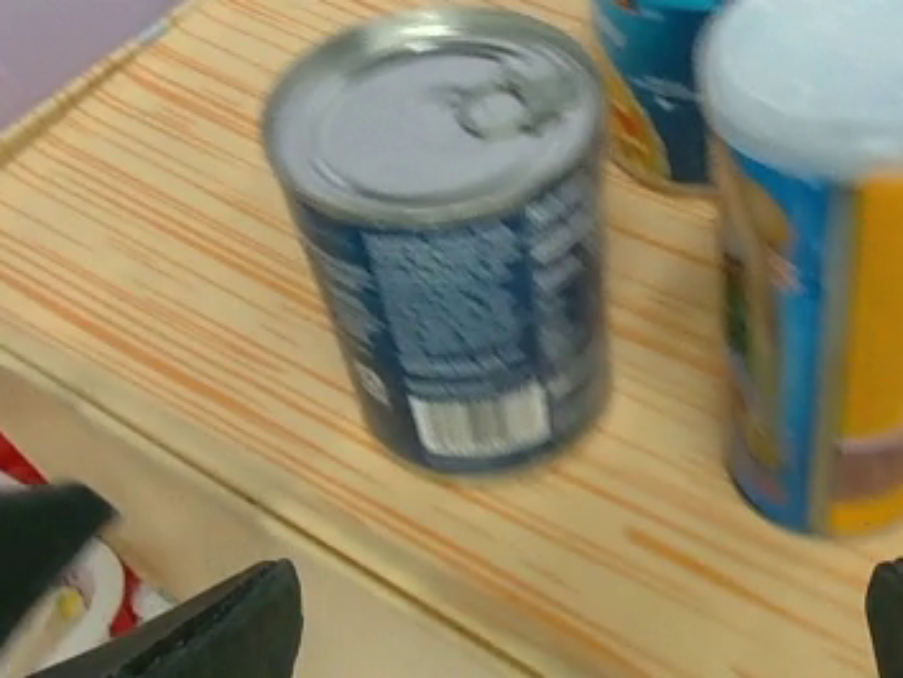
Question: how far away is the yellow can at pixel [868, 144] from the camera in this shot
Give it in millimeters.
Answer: The depth is 181 mm.

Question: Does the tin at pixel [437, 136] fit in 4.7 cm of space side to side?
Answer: No.

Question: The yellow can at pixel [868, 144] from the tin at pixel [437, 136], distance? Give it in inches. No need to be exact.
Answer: About 4 in, straight-line.

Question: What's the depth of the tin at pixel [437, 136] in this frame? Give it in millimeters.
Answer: It's 243 mm away.

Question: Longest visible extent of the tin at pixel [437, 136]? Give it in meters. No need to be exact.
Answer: It measures roughly 0.13 m.

